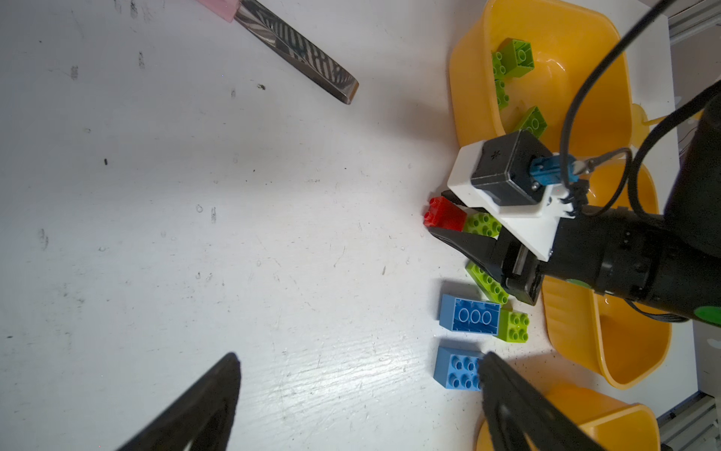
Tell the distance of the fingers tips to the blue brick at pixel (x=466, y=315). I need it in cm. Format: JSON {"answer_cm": 20.7}
